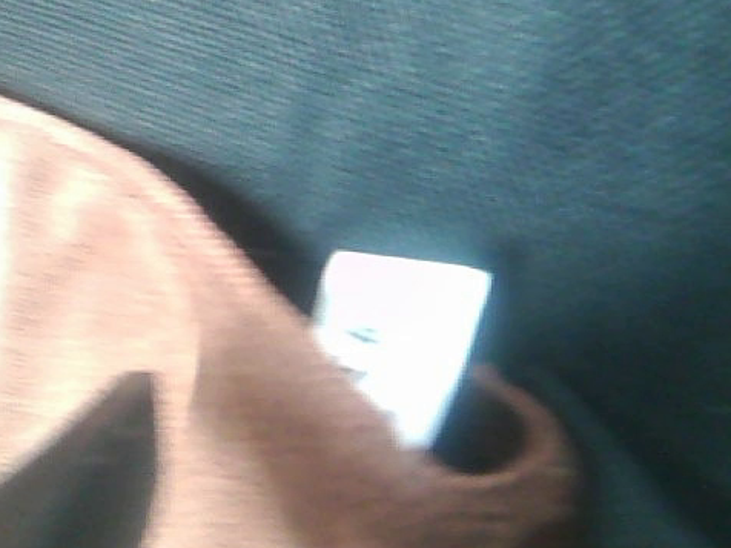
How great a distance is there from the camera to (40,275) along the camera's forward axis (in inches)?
5.17

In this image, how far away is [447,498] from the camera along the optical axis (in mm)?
101

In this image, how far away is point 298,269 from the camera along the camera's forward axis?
12.1cm

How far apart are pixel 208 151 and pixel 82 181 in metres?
0.024

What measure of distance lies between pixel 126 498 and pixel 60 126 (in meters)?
0.062

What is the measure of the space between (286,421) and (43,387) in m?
0.051

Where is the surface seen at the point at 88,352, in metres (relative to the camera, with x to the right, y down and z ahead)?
(-0.047, 0.013, 0.131)

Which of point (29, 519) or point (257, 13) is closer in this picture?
point (29, 519)

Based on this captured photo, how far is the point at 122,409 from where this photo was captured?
4.05 inches

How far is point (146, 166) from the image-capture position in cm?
12.7

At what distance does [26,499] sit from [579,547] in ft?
0.220

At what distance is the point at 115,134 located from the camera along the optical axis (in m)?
0.124

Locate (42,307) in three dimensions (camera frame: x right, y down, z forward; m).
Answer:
(-0.056, 0.006, 0.132)

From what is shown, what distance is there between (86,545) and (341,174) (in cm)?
6.0

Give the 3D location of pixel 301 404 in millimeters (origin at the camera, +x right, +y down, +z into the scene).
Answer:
(-9, 19, 111)

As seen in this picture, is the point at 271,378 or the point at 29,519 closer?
the point at 29,519

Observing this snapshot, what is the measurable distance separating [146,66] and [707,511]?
0.323ft

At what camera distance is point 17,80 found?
12.5 centimetres

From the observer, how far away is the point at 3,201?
0.130 meters

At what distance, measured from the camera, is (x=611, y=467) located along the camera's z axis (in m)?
0.095
